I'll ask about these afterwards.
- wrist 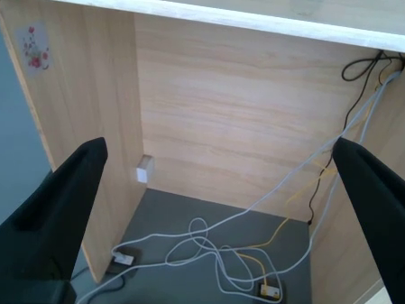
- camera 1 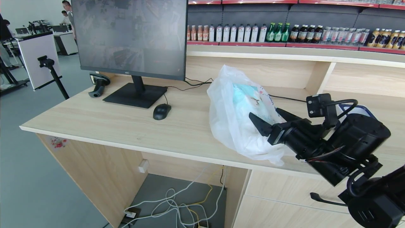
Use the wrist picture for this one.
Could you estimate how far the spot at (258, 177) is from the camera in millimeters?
1211
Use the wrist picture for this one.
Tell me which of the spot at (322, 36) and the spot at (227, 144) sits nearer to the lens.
spot at (322, 36)
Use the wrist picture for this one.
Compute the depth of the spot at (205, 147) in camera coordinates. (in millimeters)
1157
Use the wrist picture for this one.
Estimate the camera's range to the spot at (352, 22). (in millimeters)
333
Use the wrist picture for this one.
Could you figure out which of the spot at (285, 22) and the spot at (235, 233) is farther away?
spot at (235, 233)
